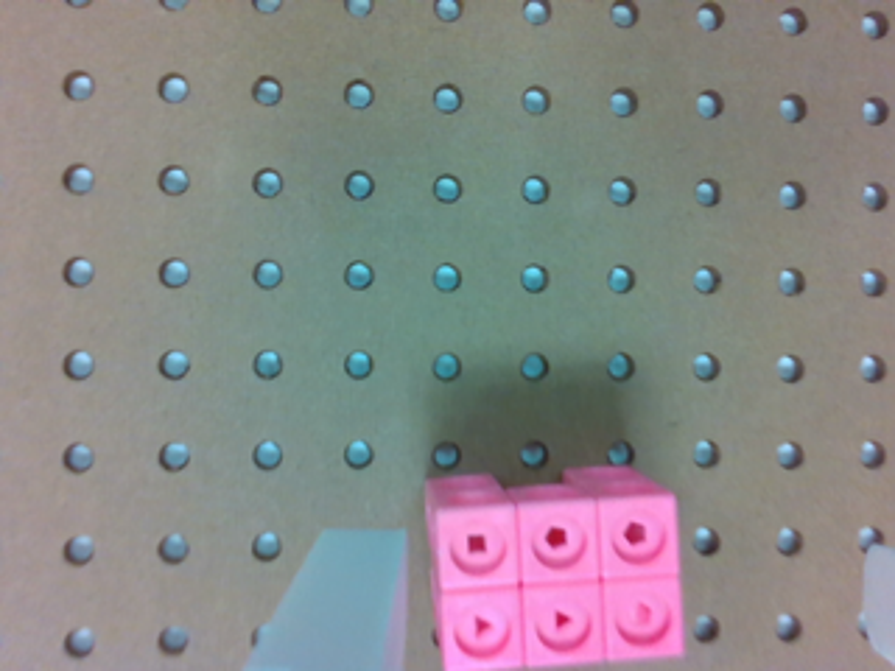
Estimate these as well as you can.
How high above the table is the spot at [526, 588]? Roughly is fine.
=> 4 cm
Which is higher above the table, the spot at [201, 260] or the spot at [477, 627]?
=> the spot at [477, 627]
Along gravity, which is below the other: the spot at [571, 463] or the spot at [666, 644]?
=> the spot at [571, 463]
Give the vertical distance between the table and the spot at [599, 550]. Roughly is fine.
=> 4 cm
